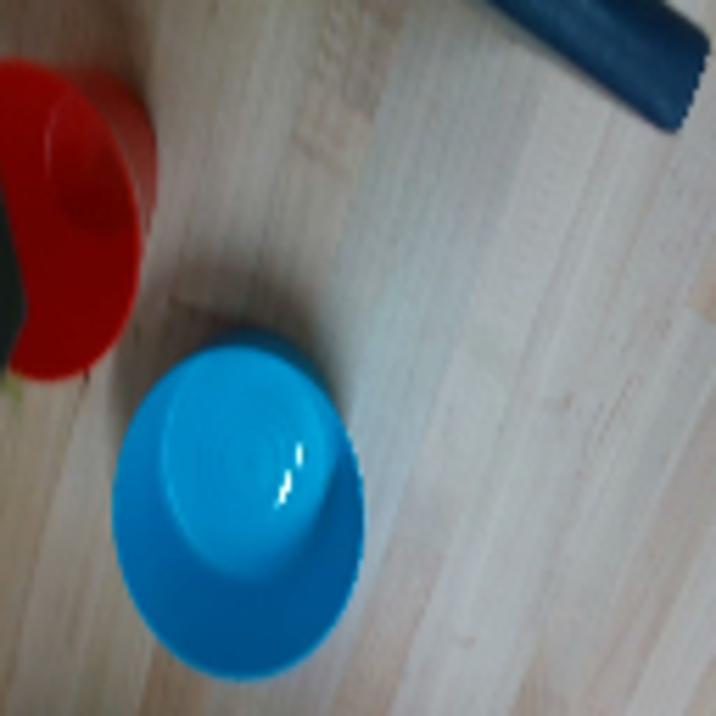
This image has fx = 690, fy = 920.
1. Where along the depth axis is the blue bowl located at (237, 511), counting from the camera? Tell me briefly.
Maybe 37.7 centimeters.
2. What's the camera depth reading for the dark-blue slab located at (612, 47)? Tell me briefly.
Estimated at 14.4 centimeters.
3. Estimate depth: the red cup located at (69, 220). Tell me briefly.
That's 34.5 centimeters.
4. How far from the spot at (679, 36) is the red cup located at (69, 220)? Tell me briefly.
That's roughly 29.1 centimeters.
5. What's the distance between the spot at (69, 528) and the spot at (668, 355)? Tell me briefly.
32.2 centimeters or so.
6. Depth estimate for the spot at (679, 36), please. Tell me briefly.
The spot at (679, 36) sits about 14.4 centimeters away.
